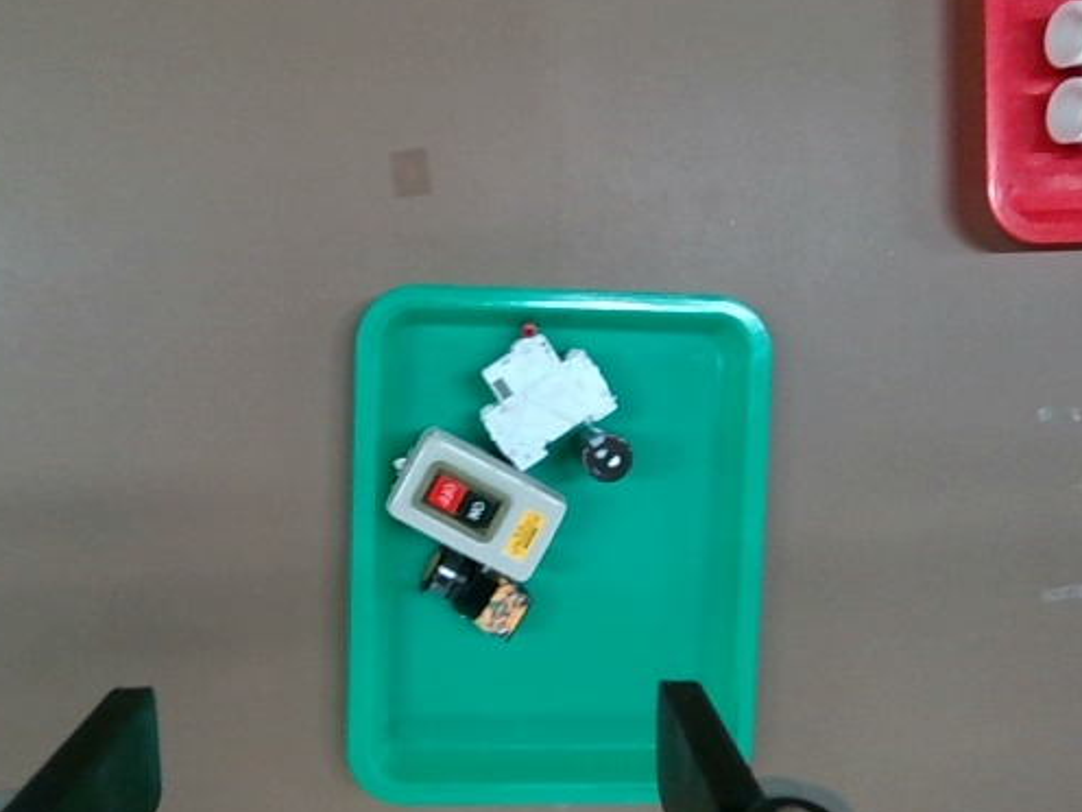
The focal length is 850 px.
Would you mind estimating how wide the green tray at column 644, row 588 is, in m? Maybe 0.264 m.
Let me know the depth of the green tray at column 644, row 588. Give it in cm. Its depth is about 56.5 cm.
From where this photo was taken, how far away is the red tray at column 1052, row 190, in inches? Around 22.2 in.
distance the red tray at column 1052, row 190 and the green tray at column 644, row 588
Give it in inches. About 15.1 in.
